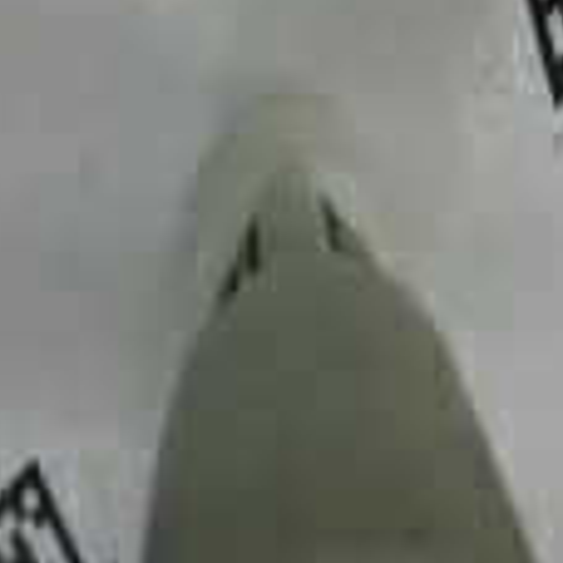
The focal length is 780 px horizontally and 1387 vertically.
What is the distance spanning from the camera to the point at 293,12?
13.8 cm

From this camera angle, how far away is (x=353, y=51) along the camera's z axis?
140mm

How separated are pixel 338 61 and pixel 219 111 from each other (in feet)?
0.07

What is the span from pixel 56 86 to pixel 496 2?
3.12 inches

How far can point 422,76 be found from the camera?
0.467 feet

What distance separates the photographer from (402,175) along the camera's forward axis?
14.6cm

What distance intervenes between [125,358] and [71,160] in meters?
0.02

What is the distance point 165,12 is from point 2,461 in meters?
0.06

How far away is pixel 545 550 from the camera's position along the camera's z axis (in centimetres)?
16.4

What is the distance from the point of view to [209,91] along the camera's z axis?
14.0 centimetres

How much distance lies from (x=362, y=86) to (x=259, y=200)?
0.074 ft

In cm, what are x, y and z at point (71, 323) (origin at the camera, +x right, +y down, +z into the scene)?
(-4.0, 0.4, 14.7)

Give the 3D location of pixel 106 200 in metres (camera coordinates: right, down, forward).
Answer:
(-0.032, -0.008, 0.143)

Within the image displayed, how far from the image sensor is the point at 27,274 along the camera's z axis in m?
0.14

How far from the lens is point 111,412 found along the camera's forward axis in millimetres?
152

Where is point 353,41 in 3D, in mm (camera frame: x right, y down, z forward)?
(13, -24, 140)

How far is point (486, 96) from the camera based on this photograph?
14.4 cm
